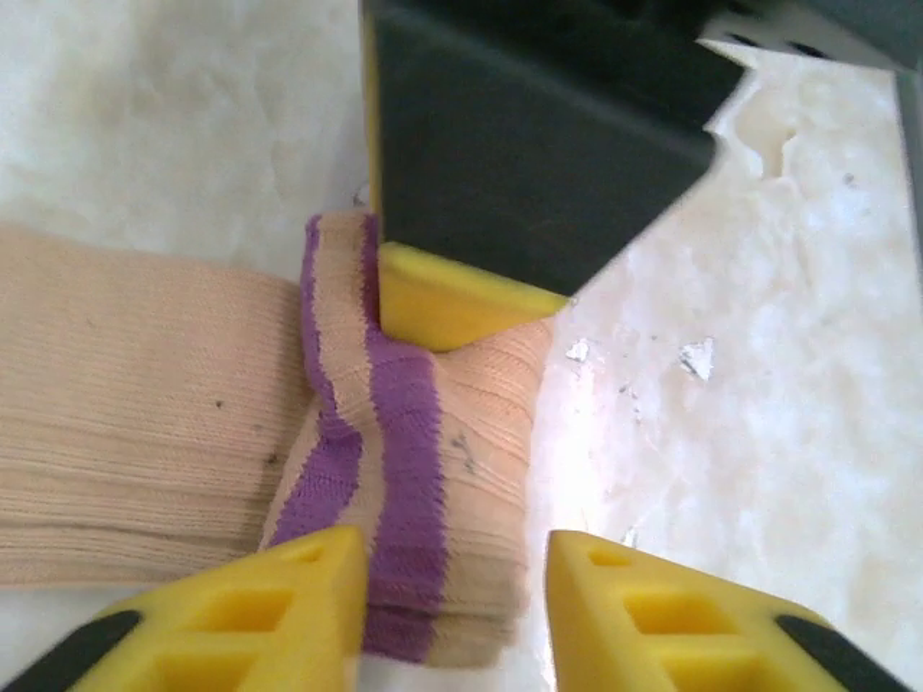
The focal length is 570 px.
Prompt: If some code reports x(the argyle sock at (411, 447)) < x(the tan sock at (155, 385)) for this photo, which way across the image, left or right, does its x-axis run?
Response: left

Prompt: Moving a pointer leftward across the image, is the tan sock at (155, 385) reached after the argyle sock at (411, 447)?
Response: yes

